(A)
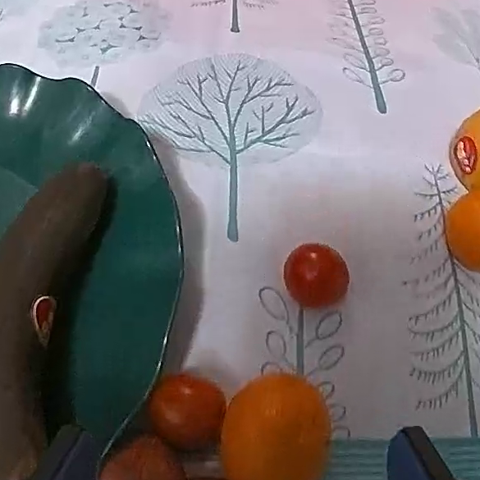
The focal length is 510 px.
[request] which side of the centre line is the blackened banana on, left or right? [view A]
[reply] left
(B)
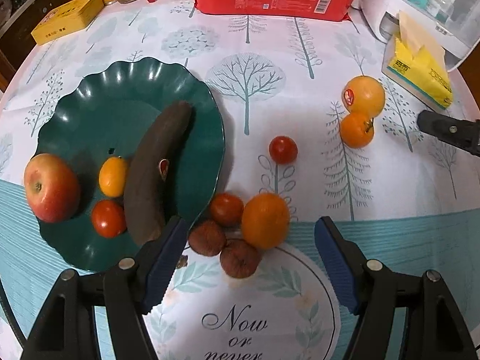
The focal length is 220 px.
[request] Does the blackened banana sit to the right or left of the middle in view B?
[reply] left
